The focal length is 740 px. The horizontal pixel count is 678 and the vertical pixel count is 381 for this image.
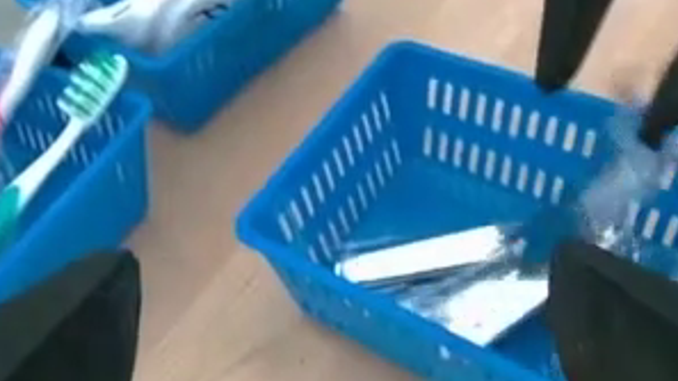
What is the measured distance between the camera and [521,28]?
15.10 inches

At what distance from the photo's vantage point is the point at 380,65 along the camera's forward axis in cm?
28.8

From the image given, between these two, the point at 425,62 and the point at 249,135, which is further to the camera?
the point at 249,135

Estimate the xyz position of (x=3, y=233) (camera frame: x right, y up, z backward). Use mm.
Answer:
(-126, -16, -269)

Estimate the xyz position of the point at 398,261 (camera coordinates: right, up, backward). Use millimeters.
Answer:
(22, -26, -287)

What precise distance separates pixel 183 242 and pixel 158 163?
51mm

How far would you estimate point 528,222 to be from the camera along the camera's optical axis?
0.972 feet

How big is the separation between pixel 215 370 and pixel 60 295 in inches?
7.78

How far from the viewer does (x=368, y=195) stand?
0.304m

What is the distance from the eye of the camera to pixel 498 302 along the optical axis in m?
0.272

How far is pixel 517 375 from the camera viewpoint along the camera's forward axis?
0.668 feet

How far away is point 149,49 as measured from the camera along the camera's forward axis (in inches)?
12.50

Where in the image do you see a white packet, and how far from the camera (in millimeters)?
(439, 256), 286 millimeters

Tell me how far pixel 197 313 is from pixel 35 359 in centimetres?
22.3

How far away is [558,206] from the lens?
0.970ft

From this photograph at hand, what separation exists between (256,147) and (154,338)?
0.341ft

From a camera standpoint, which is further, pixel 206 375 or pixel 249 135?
pixel 249 135

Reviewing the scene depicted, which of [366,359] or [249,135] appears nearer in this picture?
[366,359]

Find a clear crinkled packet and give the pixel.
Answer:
(633, 174)
